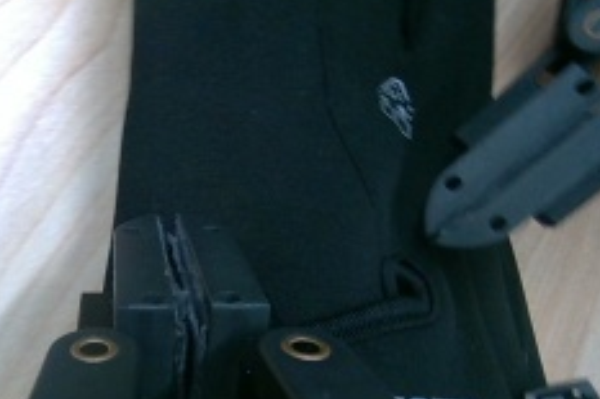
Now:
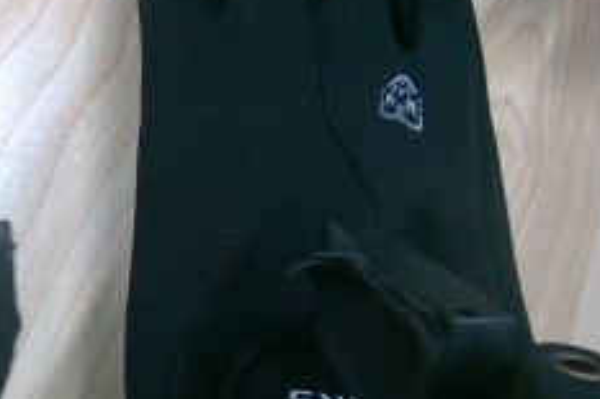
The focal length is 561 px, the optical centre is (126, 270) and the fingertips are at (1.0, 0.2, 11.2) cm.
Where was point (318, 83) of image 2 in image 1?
[320, 74]
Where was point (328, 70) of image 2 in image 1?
[331, 61]
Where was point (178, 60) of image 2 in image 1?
[170, 43]
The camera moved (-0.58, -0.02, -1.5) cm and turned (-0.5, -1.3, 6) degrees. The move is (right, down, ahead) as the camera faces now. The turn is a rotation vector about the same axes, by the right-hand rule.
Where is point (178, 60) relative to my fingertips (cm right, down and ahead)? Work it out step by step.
In image 1: (170, 43)
Lens distortion: small
Without the rotation = (170, 43) rotated by (0.5, 1.3, -6) degrees = (159, 33)
Disparity in y = 33 - 60 = -27 px
Pixels from centre = 33 - 270 = -237 px
Depth = (focal length * move down - pixels from centre * move ahead) / disparity = (561 * (-0.02) - (-237) * (-1.5)) / (-27) = (-11.22 - 355.5) / (-27) = -366.72 / (-27) = 13.6 cm
Right of the camera = (x - centre x) * depth / focal length = (178 - 126) * 13.6 / 561 = 1.3 cm
Down from the camera = (y - centre y) * depth / focal length = (60 - 270) * 13.6 / 561 = -5.1 cm
Offset = (right, down, depth) - fingertips = (1.3, -5.1, 13.6) - (1.0, 0.2, 11.2) = (0.3, -5.3, 2.4) cm
Between the fingers? no
